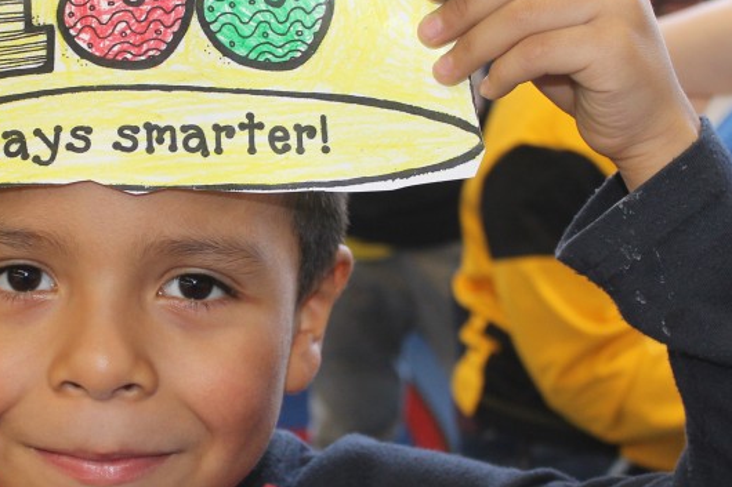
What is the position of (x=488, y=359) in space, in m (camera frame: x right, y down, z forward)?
(0.15, 0.14, 1.89)

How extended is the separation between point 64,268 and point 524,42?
277 millimetres

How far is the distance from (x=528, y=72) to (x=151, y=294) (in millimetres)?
240

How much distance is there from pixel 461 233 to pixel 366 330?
0.68 ft

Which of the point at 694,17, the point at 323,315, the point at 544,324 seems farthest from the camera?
the point at 544,324

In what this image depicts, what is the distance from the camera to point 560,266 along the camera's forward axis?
172 centimetres

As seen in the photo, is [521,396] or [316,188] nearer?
[316,188]

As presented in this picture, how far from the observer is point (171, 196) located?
2.76 feet

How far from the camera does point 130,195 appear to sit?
83 centimetres

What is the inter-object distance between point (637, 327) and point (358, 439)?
309mm

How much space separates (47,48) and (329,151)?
16cm

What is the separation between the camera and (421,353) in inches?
127

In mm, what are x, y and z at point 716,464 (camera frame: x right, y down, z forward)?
(189, 120, 861)

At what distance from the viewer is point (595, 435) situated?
1769mm

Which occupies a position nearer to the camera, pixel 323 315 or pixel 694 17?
pixel 323 315

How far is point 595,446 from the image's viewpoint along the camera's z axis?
1834mm

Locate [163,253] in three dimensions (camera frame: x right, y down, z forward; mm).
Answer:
(-112, 5, 845)

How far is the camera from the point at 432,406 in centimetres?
295

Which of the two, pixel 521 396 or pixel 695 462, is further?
pixel 521 396

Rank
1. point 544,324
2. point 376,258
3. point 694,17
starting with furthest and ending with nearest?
1. point 376,258
2. point 544,324
3. point 694,17

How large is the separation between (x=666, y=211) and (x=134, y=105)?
0.28m

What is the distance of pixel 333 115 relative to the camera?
80 cm

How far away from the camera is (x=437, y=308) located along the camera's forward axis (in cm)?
233
